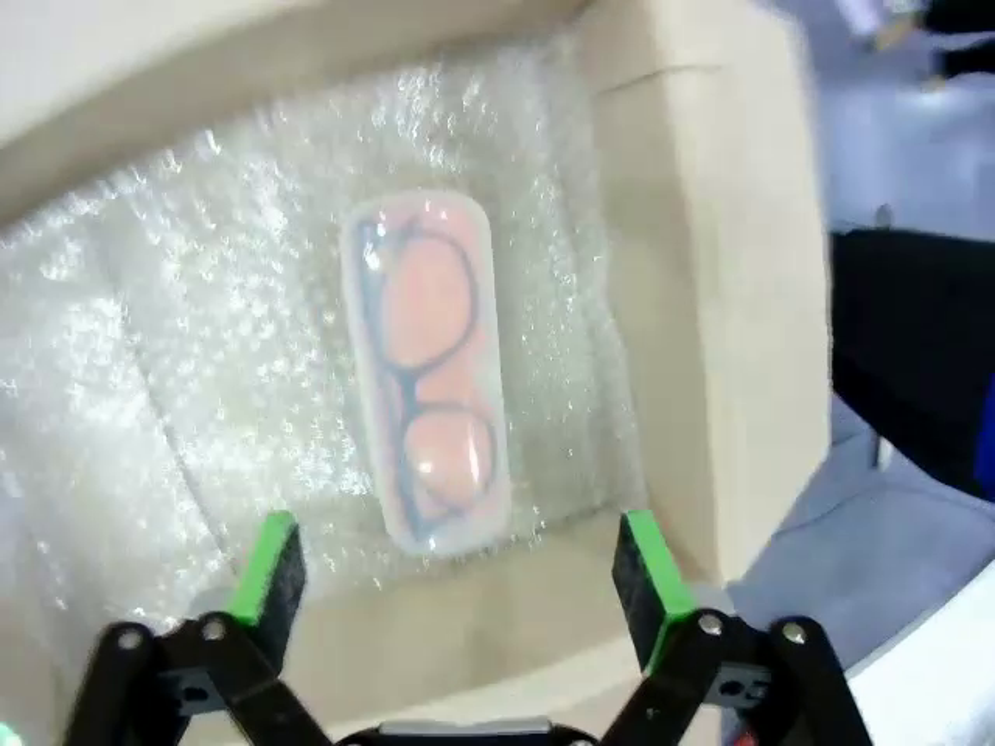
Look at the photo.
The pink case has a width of 5.8 centimeters.
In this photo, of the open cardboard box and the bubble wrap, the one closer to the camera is the open cardboard box.
